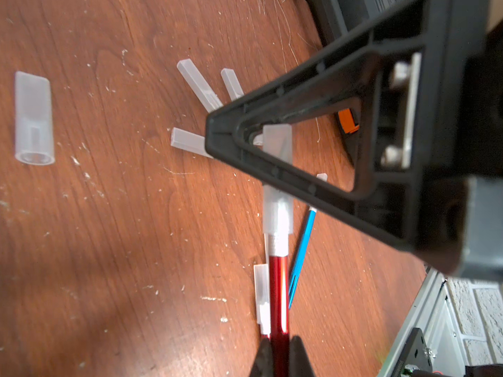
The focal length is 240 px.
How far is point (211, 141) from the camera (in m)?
0.09
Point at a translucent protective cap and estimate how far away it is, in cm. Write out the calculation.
Pixel: (34, 136)
Edge pixels: (34, 75), (34, 164)
Apparent span = 164 - 75 = 89 px
Real span ≈ 4.3 cm
Depth = focal length * real span / apparent span = 240 * 4.3 / 89 = 11.6 cm
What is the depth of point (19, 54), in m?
0.12
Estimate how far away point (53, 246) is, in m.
0.11
